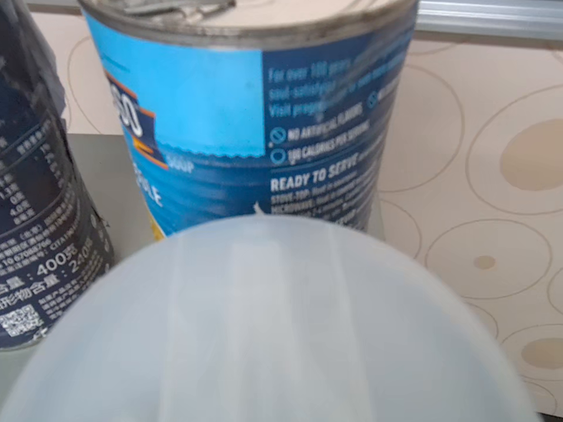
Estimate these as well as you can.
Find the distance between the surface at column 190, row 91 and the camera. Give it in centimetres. Estimated at 8.1 cm.
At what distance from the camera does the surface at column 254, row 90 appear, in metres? About 0.080 m from the camera.
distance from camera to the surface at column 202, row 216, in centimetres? The depth is 10.4 cm.
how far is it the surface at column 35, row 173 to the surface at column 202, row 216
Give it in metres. Approximately 0.059 m.
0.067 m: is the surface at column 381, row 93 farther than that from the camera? yes
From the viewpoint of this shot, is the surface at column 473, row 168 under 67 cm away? yes
